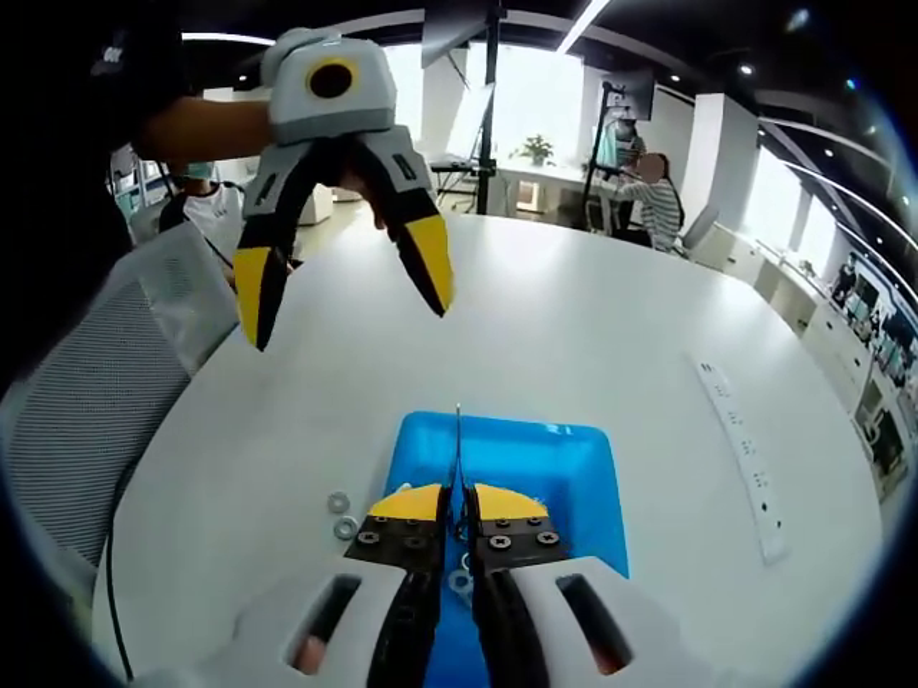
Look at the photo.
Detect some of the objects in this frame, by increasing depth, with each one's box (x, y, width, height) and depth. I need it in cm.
metal washer: [448, 569, 25, 27]; 13.4 cm
metal washer: [333, 516, 26, 24]; 15.6 cm
metal washer: [327, 492, 23, 23]; 16.9 cm
blue plastic tray: [386, 411, 242, 277]; 18.1 cm
gray mesh chair: [680, 204, 39, 51]; 140.1 cm
green potted plant: [521, 135, 33, 31]; 244.0 cm

